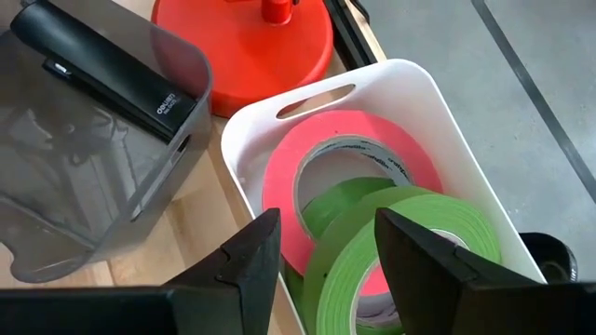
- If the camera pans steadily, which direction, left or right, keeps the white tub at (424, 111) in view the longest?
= right
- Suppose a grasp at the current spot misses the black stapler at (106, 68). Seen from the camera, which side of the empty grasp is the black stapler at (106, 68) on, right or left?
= left
